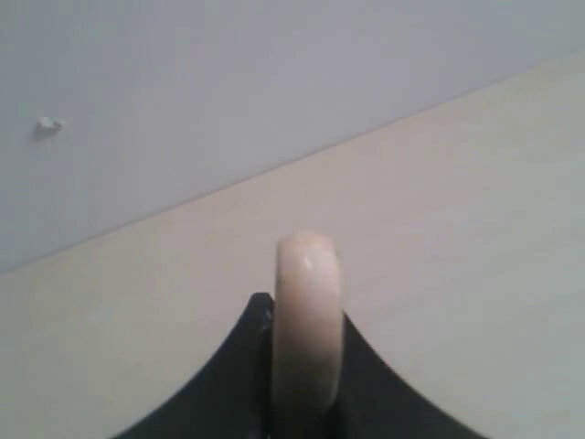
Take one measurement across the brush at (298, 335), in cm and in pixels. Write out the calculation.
Actual size ≈ 1.3 cm
Endpoints: (272, 335), (342, 337)
Size in the image = sqrt((342 - 272)^2 + (337 - 335)^2) = 70 px
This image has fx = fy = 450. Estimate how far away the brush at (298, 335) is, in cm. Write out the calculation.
Depth = focal length * actual size / size in the image = 450 * 1.3 / 70 = 8.4 cm
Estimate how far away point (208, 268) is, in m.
0.389
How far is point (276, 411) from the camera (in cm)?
8.3
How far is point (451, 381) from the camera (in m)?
0.255
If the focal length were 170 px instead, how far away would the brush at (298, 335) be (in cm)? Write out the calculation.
Depth = focal length * actual size / size in the image = 170 * 1.3 / 70 = 3.2 cm
